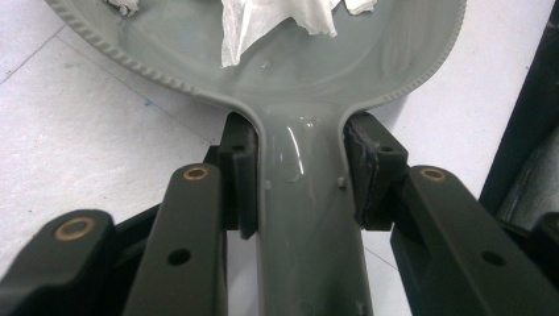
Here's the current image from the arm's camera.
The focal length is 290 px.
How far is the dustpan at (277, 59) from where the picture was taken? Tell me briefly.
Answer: 12.2 cm or so.
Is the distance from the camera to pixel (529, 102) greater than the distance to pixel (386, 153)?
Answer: Yes
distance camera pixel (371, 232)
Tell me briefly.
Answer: Around 12.9 cm.
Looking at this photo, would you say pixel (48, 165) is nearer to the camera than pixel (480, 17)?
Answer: Yes
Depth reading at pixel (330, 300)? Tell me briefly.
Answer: 7.5 cm or so.
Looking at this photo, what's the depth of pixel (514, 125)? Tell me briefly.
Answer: The depth is 26.3 cm.
